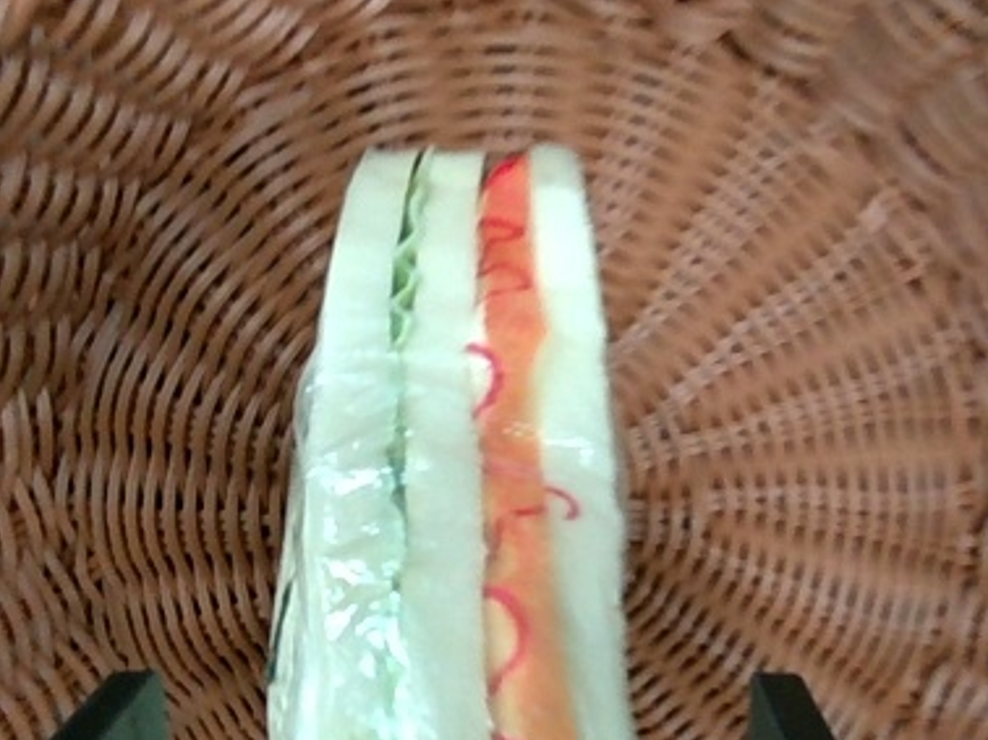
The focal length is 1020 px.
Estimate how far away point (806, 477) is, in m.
0.241
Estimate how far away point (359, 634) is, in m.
0.143
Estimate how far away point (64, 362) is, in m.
0.231
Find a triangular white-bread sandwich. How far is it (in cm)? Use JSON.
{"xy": [461, 589], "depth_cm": 14.7}
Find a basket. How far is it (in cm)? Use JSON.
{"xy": [926, 249], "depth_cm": 23.3}
